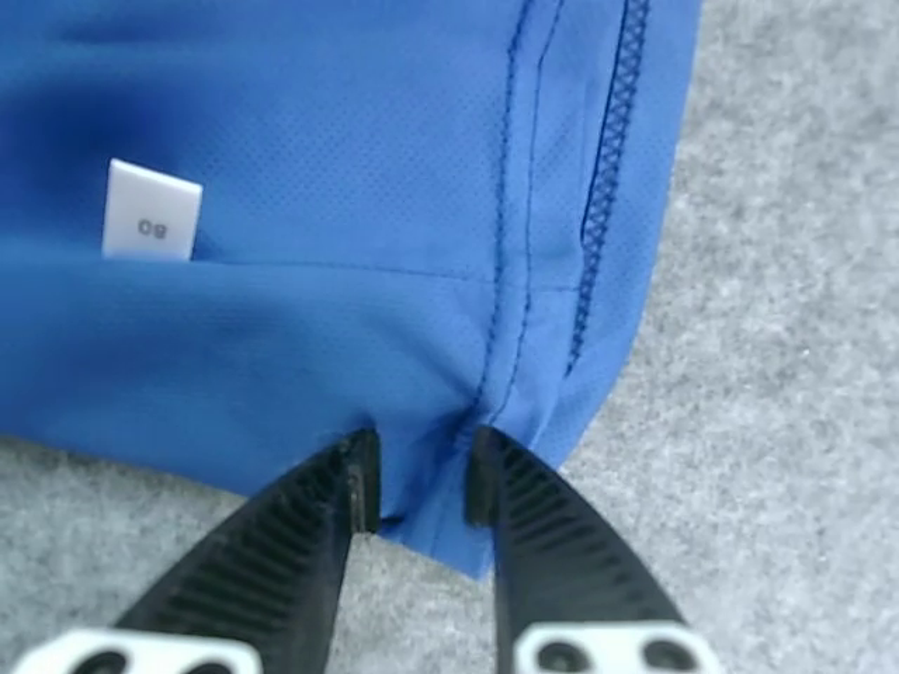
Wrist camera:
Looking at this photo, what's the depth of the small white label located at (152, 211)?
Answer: 4.5in
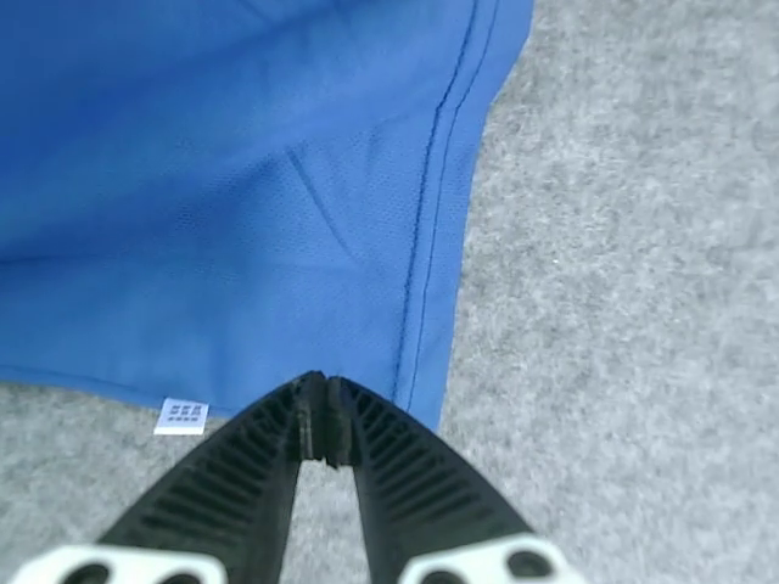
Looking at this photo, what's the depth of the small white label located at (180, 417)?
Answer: 7.4in
